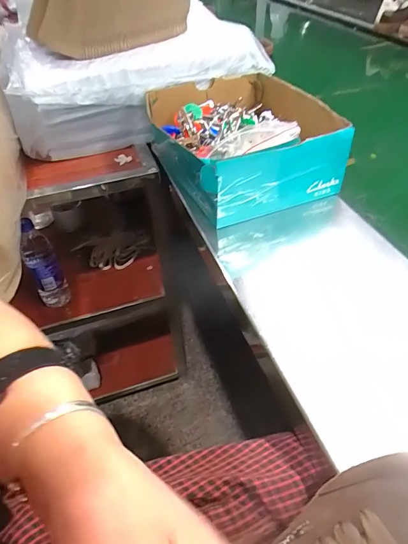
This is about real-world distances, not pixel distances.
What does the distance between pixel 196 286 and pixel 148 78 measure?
599 mm

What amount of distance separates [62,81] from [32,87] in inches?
1.94

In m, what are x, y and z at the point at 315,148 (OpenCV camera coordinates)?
(0.156, -0.172, 0.529)

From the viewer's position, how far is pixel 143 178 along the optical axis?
676mm

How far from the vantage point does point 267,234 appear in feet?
1.984

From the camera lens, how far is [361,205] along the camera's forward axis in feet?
2.086

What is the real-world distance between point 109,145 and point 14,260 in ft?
1.070

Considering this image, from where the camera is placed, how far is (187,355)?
1.251 m

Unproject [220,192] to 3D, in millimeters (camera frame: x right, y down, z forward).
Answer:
(22, -108, 514)

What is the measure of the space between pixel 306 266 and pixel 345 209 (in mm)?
105

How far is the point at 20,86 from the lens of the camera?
61.9 centimetres

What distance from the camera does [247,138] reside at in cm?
55.3

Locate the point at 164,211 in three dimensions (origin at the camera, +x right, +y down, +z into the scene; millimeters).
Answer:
(-101, -154, 960)

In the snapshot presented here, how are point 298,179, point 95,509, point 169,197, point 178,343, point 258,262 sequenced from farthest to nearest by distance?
1. point 178,343
2. point 169,197
3. point 258,262
4. point 298,179
5. point 95,509

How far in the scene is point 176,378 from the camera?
1171 mm

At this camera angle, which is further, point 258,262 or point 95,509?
point 258,262

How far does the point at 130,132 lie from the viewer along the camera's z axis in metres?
0.733

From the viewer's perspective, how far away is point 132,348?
123.3 cm

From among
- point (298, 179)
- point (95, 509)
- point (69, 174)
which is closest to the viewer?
point (95, 509)

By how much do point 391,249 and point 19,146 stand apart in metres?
0.649

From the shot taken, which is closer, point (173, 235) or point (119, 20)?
point (119, 20)

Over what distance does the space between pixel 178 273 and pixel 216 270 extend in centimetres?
11.1

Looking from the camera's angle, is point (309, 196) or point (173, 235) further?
point (173, 235)
